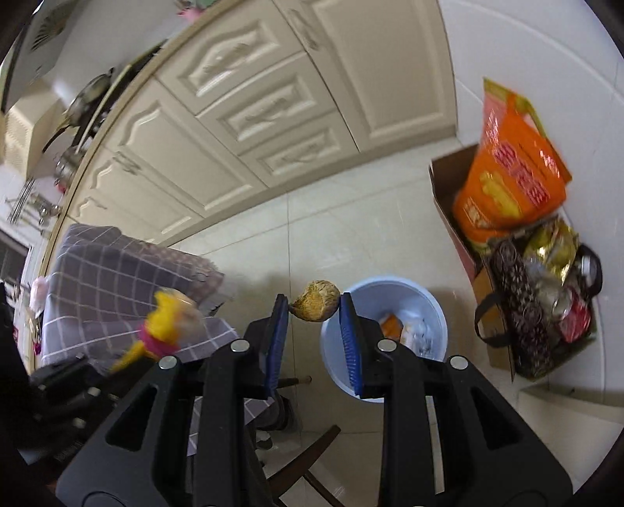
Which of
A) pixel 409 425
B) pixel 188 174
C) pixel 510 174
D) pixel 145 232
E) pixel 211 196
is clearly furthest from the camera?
pixel 145 232

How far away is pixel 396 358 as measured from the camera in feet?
0.233

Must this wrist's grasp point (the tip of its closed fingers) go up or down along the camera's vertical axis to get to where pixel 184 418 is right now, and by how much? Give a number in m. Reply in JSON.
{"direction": "down", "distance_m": 0.021}

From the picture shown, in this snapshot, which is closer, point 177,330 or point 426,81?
point 177,330

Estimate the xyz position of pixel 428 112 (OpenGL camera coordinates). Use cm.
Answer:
(40.5, 45.3, -69.3)

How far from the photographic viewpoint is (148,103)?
0.547 m

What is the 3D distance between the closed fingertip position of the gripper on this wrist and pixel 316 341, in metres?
0.671

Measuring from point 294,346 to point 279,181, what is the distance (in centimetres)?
64.6

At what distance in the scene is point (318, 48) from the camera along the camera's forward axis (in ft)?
1.632

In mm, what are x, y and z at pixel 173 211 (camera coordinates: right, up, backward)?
(-708, 152, -1063)

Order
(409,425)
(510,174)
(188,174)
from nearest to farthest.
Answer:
(409,425) → (510,174) → (188,174)

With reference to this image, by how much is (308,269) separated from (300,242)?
0.382 feet

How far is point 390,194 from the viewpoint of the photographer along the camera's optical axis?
2.739 ft

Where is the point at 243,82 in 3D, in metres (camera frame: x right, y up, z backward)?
(-0.204, 0.465, -0.571)

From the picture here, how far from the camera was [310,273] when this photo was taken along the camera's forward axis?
85.0 centimetres

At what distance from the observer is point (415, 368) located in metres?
0.065

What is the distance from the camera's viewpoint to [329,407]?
24.22 inches

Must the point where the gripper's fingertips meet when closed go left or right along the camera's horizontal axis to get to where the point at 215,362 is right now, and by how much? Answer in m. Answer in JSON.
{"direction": "left", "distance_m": 0.034}

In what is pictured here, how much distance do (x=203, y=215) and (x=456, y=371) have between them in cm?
123.5

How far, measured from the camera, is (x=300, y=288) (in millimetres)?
842

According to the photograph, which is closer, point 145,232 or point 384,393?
point 384,393

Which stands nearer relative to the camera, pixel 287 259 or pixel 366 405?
pixel 366 405

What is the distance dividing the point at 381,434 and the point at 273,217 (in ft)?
3.050

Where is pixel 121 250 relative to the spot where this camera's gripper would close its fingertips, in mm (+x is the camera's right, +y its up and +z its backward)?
(-303, 22, -161)

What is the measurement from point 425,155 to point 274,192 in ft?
2.159

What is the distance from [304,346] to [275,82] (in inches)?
32.69

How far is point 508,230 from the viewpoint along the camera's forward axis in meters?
0.436
